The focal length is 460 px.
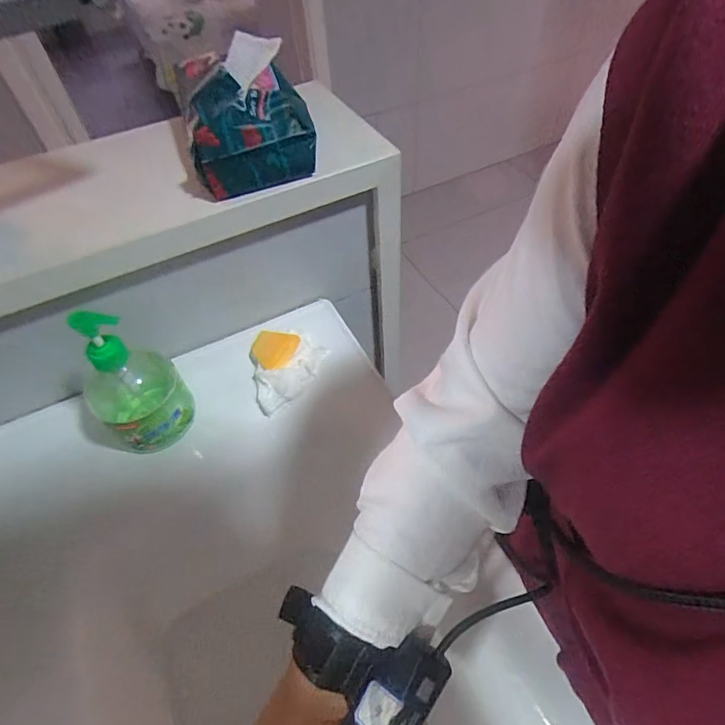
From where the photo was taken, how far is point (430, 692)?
26.0cm

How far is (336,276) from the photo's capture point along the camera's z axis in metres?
0.60

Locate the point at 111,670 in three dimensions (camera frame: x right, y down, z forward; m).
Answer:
(-0.231, 0.283, 0.424)

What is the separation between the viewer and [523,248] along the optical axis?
23.4cm

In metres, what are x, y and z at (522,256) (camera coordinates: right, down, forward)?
(0.081, -0.054, 0.234)

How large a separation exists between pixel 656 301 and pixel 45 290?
470mm

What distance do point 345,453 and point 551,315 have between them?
32.9 centimetres

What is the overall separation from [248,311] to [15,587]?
356 mm

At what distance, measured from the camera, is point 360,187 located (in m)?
0.49

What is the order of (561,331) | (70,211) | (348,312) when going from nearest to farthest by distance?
(561,331)
(70,211)
(348,312)

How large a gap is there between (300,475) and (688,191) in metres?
0.43

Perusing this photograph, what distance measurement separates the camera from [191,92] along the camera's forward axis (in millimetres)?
473

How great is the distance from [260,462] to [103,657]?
0.22m

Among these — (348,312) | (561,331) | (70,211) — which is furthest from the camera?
(348,312)

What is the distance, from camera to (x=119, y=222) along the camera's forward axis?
454mm

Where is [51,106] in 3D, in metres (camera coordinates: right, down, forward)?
(-0.891, -0.733, 1.325)

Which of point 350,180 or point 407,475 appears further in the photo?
point 350,180

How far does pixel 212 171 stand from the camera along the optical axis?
42.4 cm

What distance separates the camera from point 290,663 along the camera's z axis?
11.50 inches

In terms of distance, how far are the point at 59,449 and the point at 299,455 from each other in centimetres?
24.0

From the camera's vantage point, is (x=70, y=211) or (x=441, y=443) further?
(x=70, y=211)

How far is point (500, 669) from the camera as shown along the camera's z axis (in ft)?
1.20

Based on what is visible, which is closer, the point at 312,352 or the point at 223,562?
the point at 223,562
